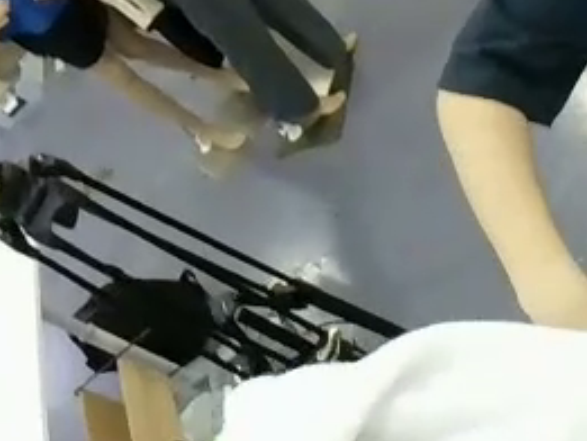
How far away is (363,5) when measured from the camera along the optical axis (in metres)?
2.880

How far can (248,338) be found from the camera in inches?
58.59

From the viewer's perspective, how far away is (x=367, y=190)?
247.7 centimetres

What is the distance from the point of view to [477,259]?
2110 millimetres

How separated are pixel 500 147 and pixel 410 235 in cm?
162.1

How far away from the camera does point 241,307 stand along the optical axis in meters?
1.431

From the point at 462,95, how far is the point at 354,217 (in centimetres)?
176.1

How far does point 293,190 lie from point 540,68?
6.601 feet

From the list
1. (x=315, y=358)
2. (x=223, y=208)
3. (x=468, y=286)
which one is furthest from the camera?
(x=223, y=208)

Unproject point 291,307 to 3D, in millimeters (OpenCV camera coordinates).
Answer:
(-4, 161, 1514)

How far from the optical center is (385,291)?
88.72 inches

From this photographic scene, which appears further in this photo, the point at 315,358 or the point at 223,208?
the point at 223,208

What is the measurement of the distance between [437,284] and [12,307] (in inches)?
43.10

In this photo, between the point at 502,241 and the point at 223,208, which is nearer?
the point at 502,241

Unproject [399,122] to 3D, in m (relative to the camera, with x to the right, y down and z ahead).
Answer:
(0.329, -0.306, 2.513)

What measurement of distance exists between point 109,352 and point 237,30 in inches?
40.30

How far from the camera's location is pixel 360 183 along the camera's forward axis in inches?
98.76

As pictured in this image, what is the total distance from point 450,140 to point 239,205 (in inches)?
84.27

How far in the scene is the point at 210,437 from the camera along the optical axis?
2.243 m

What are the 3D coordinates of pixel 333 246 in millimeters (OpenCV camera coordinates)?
(122, 77, 2453)

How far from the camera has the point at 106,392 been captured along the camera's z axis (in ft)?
8.079

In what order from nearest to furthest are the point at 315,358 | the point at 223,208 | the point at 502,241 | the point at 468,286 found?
1. the point at 502,241
2. the point at 315,358
3. the point at 468,286
4. the point at 223,208
